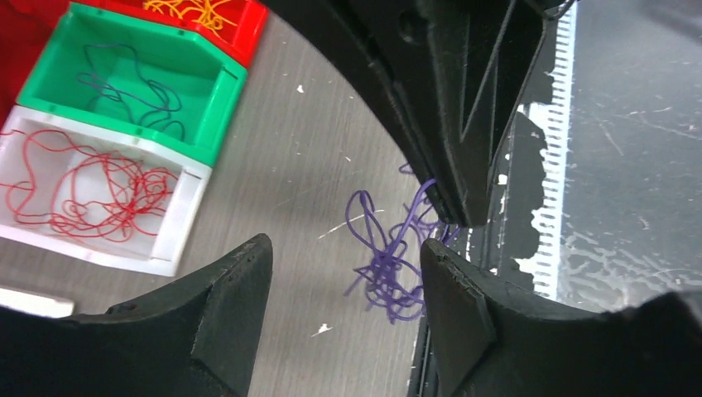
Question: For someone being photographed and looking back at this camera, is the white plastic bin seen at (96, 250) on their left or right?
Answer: Right

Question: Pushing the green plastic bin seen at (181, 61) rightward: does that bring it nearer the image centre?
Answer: Yes

